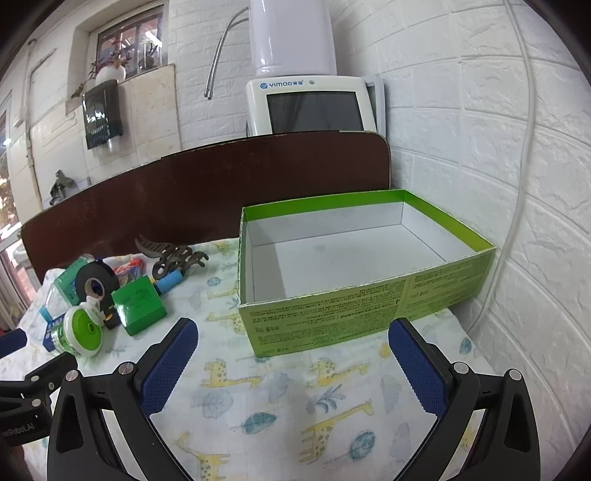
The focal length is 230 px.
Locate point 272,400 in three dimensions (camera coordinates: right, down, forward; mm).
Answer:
(-16, 111, 146)

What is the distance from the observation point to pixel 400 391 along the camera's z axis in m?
0.137

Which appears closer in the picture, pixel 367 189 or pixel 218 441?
pixel 218 441

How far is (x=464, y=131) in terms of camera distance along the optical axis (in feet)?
0.606

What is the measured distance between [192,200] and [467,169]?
372mm

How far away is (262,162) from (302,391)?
0.277m

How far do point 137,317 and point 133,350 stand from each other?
3.8 cm

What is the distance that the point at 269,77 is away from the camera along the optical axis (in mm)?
310

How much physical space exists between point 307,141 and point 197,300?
254 millimetres

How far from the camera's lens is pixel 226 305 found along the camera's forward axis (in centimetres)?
24.4

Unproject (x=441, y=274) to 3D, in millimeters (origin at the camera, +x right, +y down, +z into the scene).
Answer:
(130, 19, 169)

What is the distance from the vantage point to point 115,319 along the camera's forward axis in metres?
0.211

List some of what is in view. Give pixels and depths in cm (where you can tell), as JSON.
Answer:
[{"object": "green-and-white plug-in bottle", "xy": [79, 328]}, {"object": "white brick wall", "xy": [517, 185]}, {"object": "empty green cardboard box", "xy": [355, 307], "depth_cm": 16.6}, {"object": "white appliance", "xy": [314, 106], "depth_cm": 31.3}]

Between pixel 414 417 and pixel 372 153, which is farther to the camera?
pixel 372 153

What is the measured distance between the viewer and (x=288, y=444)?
0.114 metres

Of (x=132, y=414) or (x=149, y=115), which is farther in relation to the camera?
(x=149, y=115)

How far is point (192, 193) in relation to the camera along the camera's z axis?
11.74 inches

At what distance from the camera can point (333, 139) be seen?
0.297 metres
